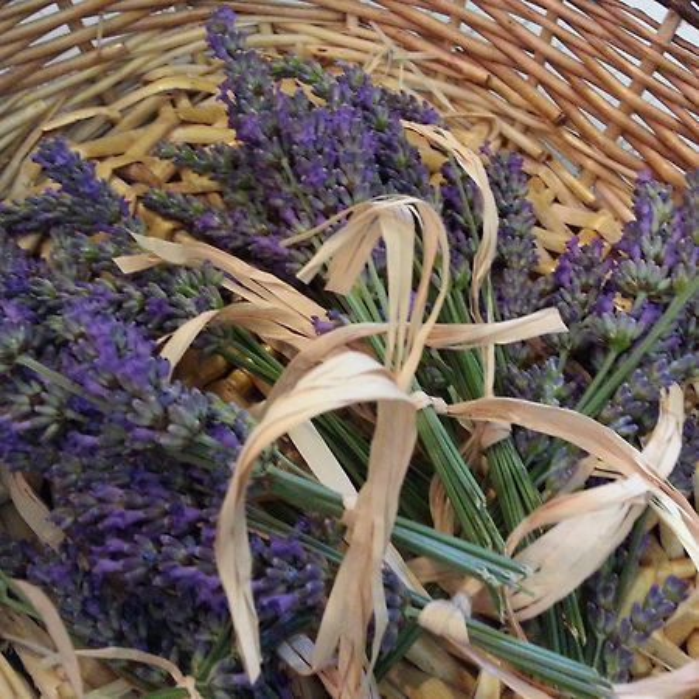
For my lab report, what is the width of the lavender bunch at (294, 154), in cm? 8.7cm
Distance, the lavender bunch at (294, 154) to the green stem at (403, 532), in cm? 13.8cm
With the gripper opened to 2cm, will the green stem at (403, 532) fit between the fingers? Write 1 for yes and 0 for no. 1
closer one? the lavender bunch at (294, 154) / the dried plant material at (275, 423) the dried plant material
